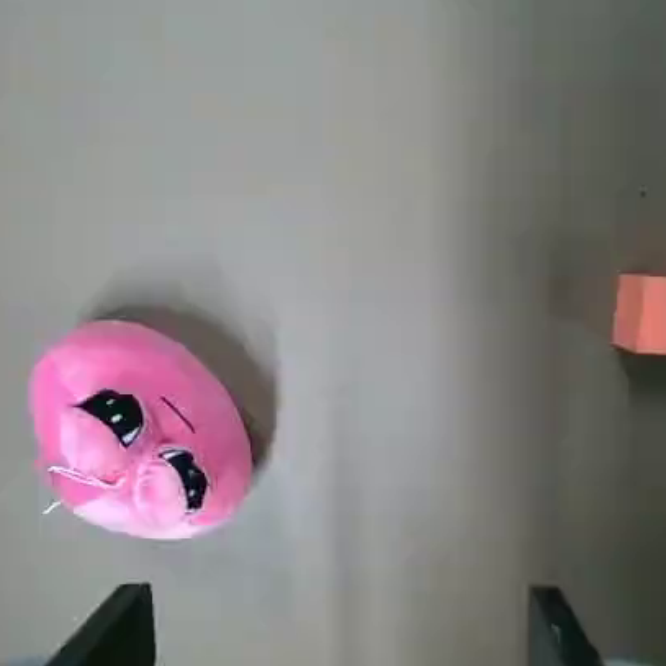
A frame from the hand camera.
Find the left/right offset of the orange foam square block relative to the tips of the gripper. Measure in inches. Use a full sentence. Measured left/right from the fingertips, the orange foam square block sits 9.1in to the right.
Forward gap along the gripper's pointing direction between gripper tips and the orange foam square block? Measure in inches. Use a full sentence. To be level with the orange foam square block, the gripper must still advance 14.5in.
